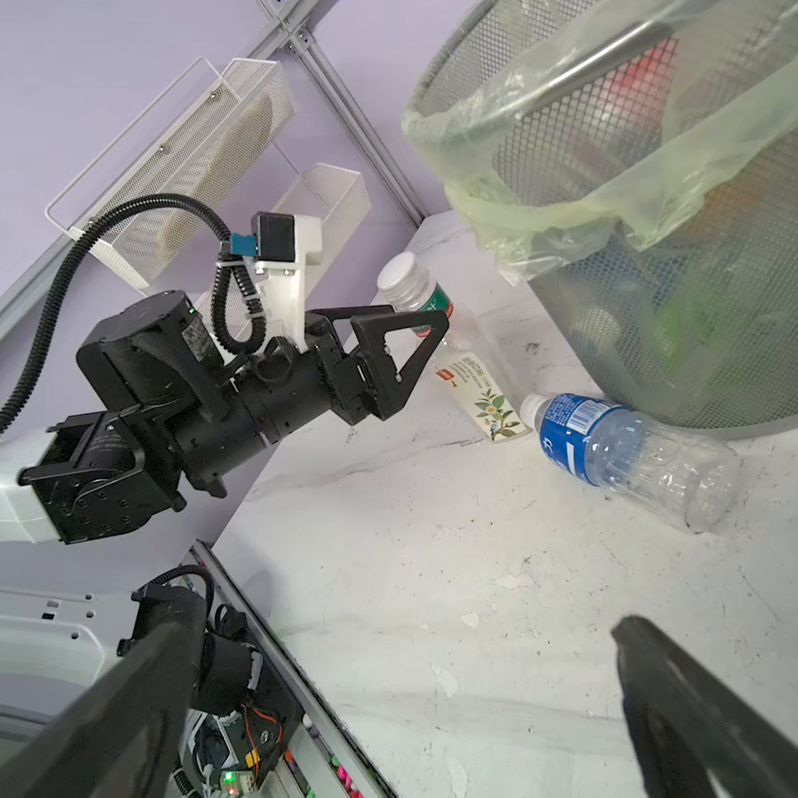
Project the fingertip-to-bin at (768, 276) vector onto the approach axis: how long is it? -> Estimated 6.4 in.
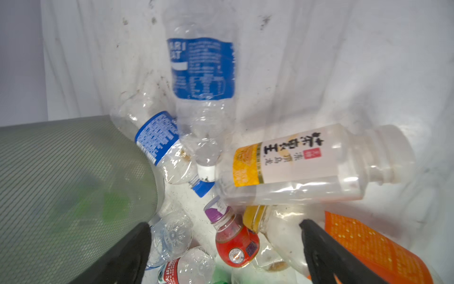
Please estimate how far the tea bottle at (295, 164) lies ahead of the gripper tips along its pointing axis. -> Approx. 1.8 in.
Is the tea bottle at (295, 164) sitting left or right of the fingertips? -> Right for the tea bottle at (295, 164).
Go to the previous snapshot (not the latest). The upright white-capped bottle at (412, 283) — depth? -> Looks like 13.9 in.
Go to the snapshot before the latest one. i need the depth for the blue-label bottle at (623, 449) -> It's about 12.4 in away.
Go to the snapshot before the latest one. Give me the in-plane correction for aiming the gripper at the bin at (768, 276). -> 7.5 in to the right and 1.2 in up should do it.
